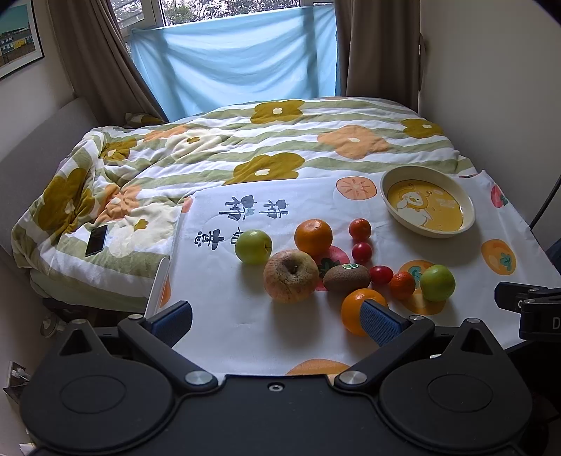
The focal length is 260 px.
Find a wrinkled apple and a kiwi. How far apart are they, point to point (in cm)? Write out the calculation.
Wrinkled apple: at (290, 276), depth ≈ 32.1 cm
Kiwi: at (346, 277), depth ≈ 33.3 cm
Gap in the image plane ≈ 7.5 cm
Depth gap = 33.3 − 32.1 = 1.2 cm
Straight-line distance = √(gap in the image plane² + depth gap²) = √(7.5² + 1.2²) = 7.6 cm
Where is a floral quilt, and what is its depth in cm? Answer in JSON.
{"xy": [245, 147], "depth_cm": 103.4}
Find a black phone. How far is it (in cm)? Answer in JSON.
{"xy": [96, 239], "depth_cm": 76.1}
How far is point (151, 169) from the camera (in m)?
1.020
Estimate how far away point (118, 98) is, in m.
1.325
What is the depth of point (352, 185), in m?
0.508
